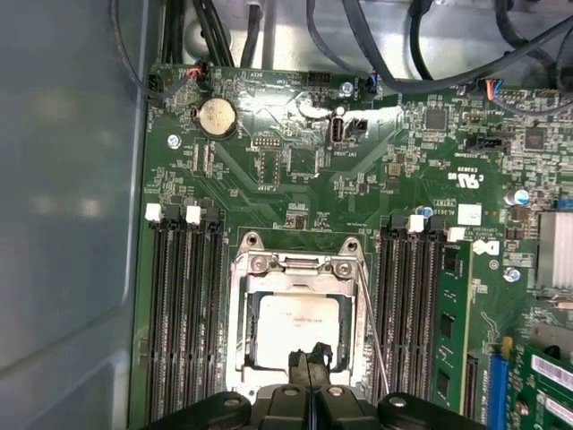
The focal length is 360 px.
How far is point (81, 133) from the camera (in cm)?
14.0
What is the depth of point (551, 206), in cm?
20.3
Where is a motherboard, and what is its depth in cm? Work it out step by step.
Position in the image: (301, 192)
Edges: (139, 248), (539, 248)
Apparent size = 539 - 139 = 400 px
Real size ≈ 22.7 cm
Distance = focal length · real size / apparent size = 360 · 22.7 / 400 = 20.4 cm
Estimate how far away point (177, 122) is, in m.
0.20
